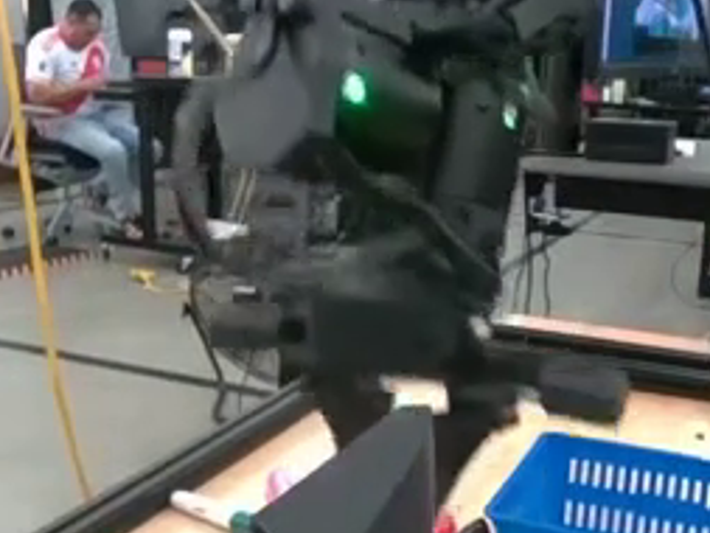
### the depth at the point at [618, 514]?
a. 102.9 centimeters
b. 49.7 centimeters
b

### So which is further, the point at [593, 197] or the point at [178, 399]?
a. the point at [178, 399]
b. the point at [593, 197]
a

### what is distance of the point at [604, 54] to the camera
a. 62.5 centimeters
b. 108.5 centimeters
b

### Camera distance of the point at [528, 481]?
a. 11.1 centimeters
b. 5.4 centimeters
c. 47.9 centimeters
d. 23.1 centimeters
c

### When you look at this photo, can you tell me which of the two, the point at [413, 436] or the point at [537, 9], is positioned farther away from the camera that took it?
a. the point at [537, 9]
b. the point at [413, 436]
a

